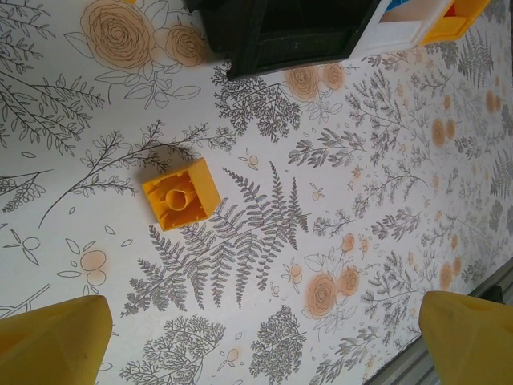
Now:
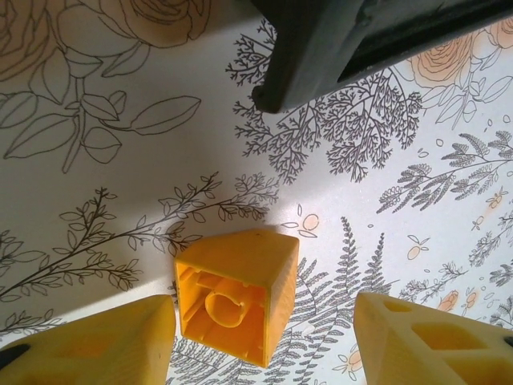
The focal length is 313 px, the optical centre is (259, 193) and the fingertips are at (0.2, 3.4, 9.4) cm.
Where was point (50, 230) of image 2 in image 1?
[136, 134]
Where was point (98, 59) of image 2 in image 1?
[163, 66]
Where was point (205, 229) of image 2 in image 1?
[202, 151]
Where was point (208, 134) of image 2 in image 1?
[203, 104]
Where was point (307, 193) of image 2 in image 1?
[250, 143]
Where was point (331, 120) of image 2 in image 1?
[257, 108]
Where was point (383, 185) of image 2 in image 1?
[288, 147]
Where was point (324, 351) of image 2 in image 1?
[273, 257]
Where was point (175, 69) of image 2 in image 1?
[191, 74]
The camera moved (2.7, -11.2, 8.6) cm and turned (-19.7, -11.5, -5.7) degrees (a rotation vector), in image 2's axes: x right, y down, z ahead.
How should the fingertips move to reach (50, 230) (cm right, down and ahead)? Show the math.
In image 1: (136, 134)
Lens distortion: small
Without the rotation = (136, 134) rotated by (19.7, 11.5, 5.7) degrees = (205, 6)
Parallax in y = 6 - 230 = -224 px
Pixels from centre = 6 - 193 = -187 px
Depth = (focal length * move down - pixels from centre * move ahead) / parallax = (313 * (-11.2) - (-187) * 8.6) / (-224) = (-3505.6 - (-1608.2)) / (-224) = -1897.4 / (-224) = 8.5 cm
Right of the camera = (x - centre x) * depth / focal length = (50 - 259) * 8.5 / 313 = -5.7 cm
Down from the camera = (y - centre y) * depth / focal length = (230 - 193) * 8.5 / 313 = 1.0 cm
From the fingertips = (right, down, depth) - fingertips = (-5.7, 1.0, 8.5) - (0.2, 3.4, 9.4) = (-5.9, -2.4, -0.9) cm
If I closed now, would that point be between the fingertips? no
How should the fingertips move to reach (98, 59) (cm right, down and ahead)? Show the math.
In image 1: (163, 66)
Lens distortion: small
Without the rotation = (163, 66) rotated by (19.7, 11.5, 5.7) degrees = (236, -85)
Parallax in y = -85 - 59 = -144 px
Pixels from centre = -85 - 193 = -278 px
Depth = (focal length * move down - pixels from centre * move ahead) / parallax = (313 * (-11.2) - (-278) * 8.6) / (-144) = (-3505.6 - (-2390.8)) / (-144) = -1114.8 / (-144) = 7.7 cm
Right of the camera = (x - centre x) * depth / focal length = (98 - 259) * 7.7 / 313 = -4.0 cm
Down from the camera = (y - centre y) * depth / focal length = (59 - 193) * 7.7 / 313 = -3.3 cm
From the fingertips = (right, down, depth) - fingertips = (-4.0, -3.3, 7.7) - (0.2, 3.4, 9.4) = (-4.2, -6.7, -1.7) cm
If I closed now, would that point be between the fingertips? no
